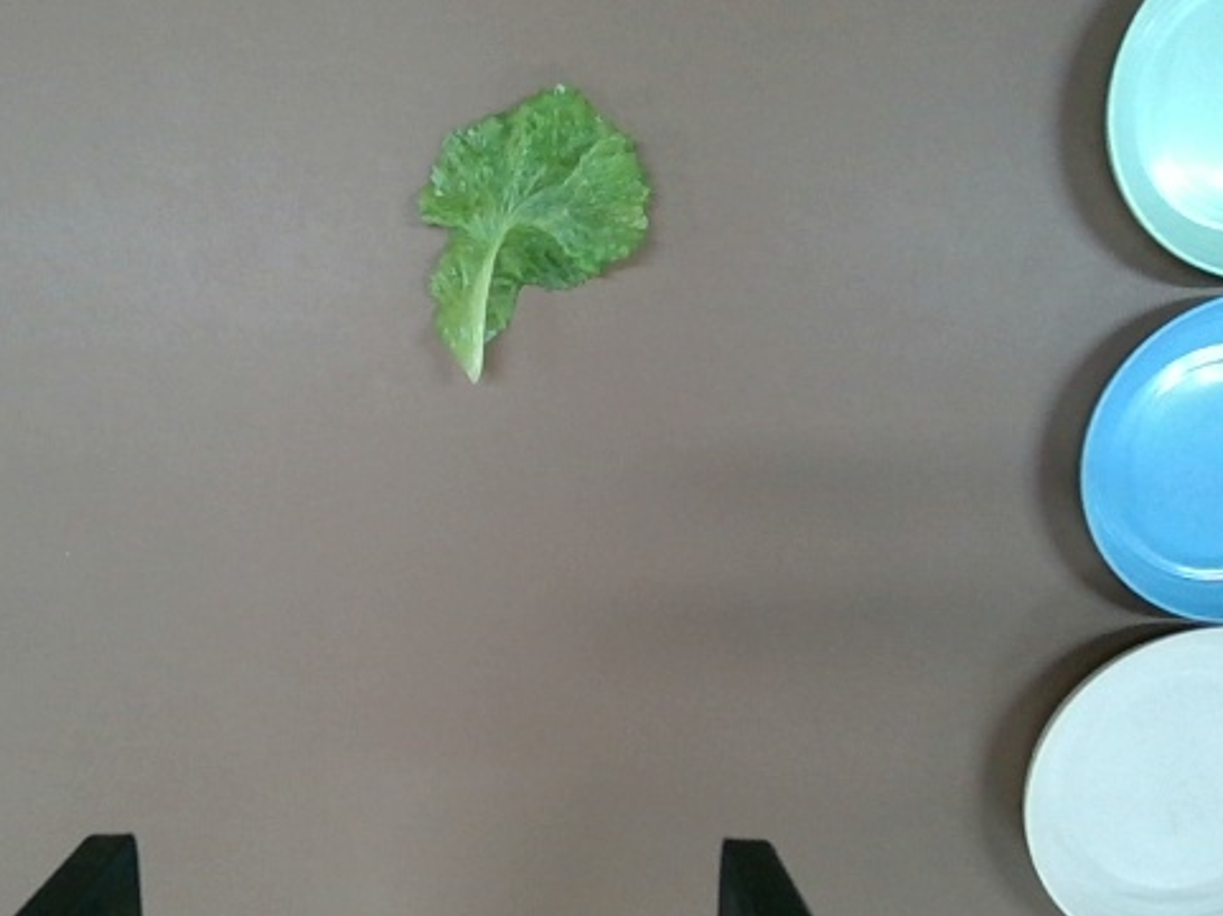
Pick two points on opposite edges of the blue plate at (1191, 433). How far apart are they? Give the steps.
Real size ≈ 18.4 cm
Edges: (1188, 311), (1188, 617)
Apparent size = 617 − 311 = 306 px
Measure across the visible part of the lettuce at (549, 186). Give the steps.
Real size ≈ 13.8 cm
Edges: (431, 283), (618, 130)
Apparent size = √((618 − 431)² + (283 − 130)²) = 242 px
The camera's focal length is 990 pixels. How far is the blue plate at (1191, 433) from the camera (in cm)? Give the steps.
Distance = focal length × real size ÷ apparent size = 990 × 18.4 ÷ 306 = 59.5 cm
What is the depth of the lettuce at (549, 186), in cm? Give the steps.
Distance = focal length × real size ÷ apparent size = 990 × 13.8 ÷ 242 = 56.5 cm
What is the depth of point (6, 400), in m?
0.62
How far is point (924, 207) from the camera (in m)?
0.58
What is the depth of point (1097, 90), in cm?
56.4
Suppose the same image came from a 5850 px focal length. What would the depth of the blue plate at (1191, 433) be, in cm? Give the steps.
Distance = focal length × real size ÷ apparent size = 5850 × 18.4 ÷ 306 = 351.8 cm
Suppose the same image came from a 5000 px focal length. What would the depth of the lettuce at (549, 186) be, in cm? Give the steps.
Distance = focal length × real size ÷ apparent size = 5000 × 13.8 ÷ 242 = 285.1 cm
